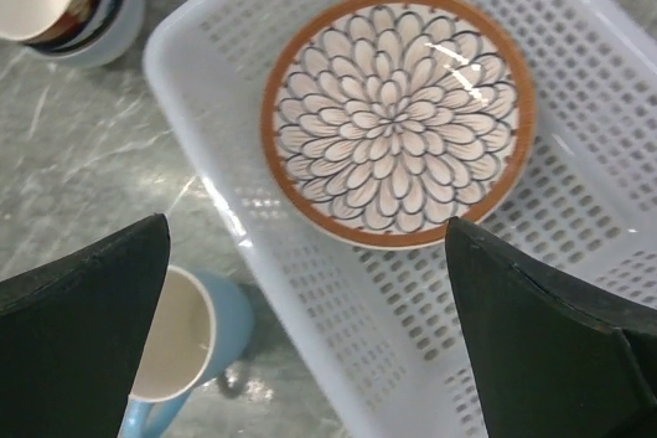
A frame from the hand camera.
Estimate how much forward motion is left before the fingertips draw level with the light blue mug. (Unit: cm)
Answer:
The forward offset of the light blue mug from the gripper's fingertips along the approach axis is 6.1 centimeters.
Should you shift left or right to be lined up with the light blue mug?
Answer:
Relative to my fingers, the light blue mug is on my left.
